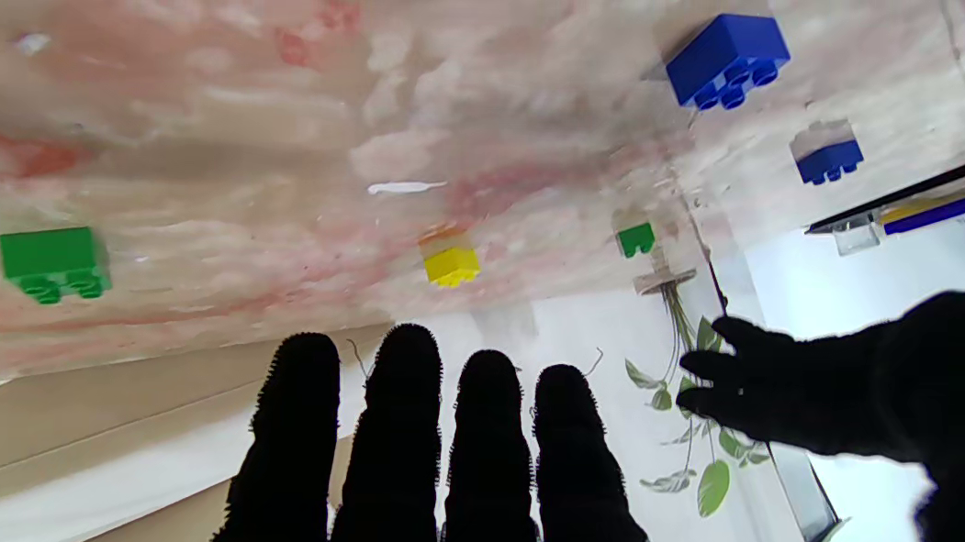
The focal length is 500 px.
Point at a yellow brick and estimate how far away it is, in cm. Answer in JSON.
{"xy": [453, 266], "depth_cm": 40.0}
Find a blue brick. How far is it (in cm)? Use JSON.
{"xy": [827, 162], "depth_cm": 39.6}
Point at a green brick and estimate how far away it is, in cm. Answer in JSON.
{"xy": [52, 259], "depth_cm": 20.7}
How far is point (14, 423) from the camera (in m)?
0.400
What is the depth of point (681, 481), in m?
0.911
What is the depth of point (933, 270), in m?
1.989
